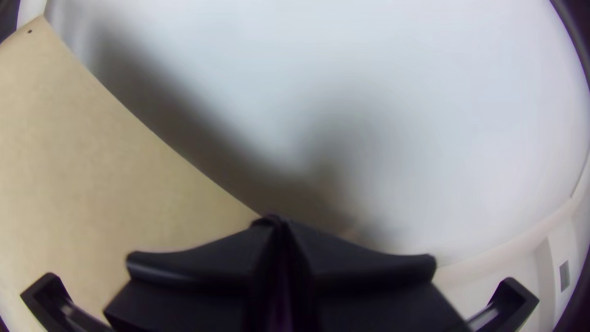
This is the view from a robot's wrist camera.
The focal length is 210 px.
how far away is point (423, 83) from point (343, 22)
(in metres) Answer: 0.143 metres
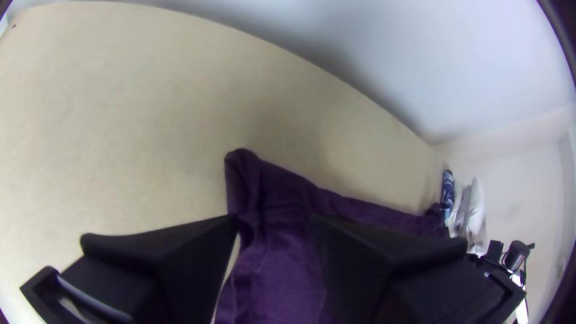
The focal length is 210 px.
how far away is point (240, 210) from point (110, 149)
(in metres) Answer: 0.095 metres
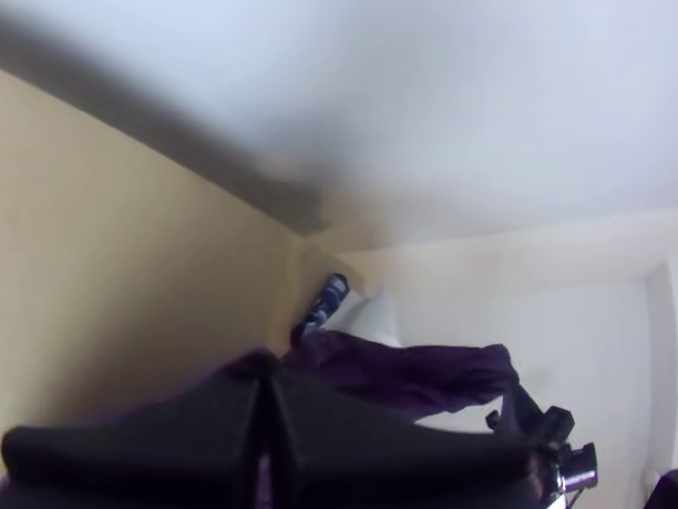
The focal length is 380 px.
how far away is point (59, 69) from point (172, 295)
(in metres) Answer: 0.430 metres
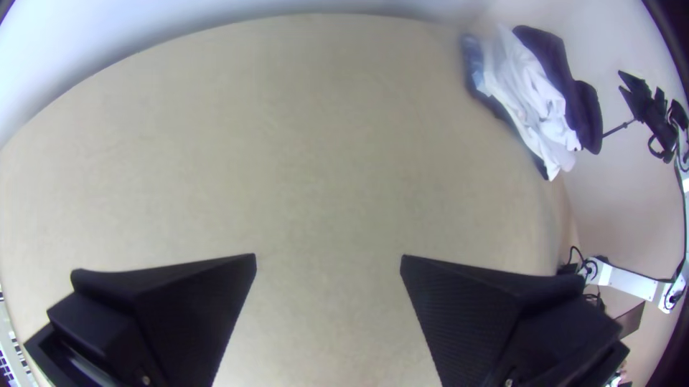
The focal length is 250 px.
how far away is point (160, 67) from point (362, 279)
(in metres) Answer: 0.339 metres
